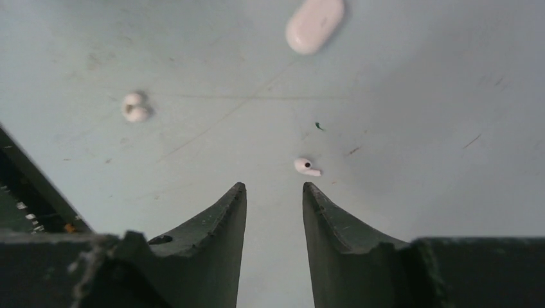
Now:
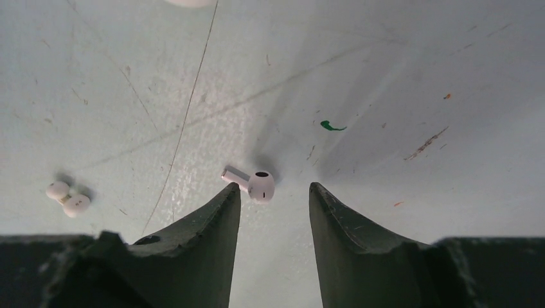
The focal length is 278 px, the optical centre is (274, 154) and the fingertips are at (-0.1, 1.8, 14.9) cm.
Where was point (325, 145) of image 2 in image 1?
[312, 136]
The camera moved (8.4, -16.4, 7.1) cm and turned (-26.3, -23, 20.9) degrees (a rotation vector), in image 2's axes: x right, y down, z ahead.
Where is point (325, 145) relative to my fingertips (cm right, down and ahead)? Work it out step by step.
Match in image 1: (312, 136)
Lens distortion: small
Corrected for the turn = (312, 136) rotated by (26.3, 23, -20.9) degrees = (417, -64)
Parallax in y = -64 - 145 = -209 px
Pixels from centre = -64 - 154 = -218 px
Depth = (focal length · move down - pixels from centre · move ahead) / parallax = (278 · (-16.4) - (-218) · 7.1) / (-209) = (-4559.2 - (-1547.8)) / (-209) = -3011.4 / (-209) = 14.4 cm
Right of the camera = (x - centre x) · depth / focal length = (325 - 274) · 14.4 / 278 = 2.6 cm
Down from the camera = (y - centre y) · depth / focal length = (145 - 154) · 14.4 / 278 = -0.5 cm
Offset = (right, down, depth) - fingertips = (2.6, -0.5, 14.4) - (-0.1, 1.8, 14.9) = (2.7, -2.3, -0.5) cm
Would the fingertips close on that exact spot? maybe
